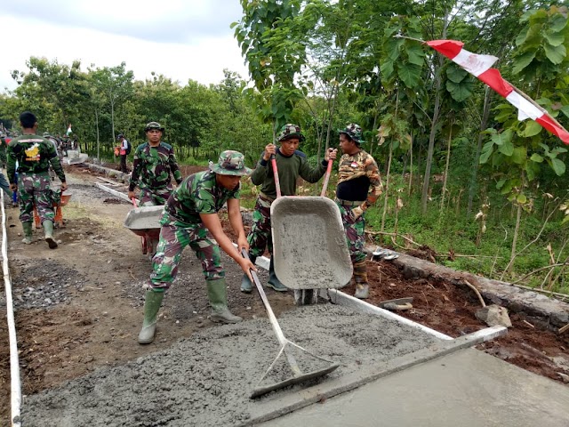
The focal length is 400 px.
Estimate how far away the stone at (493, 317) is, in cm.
347.3
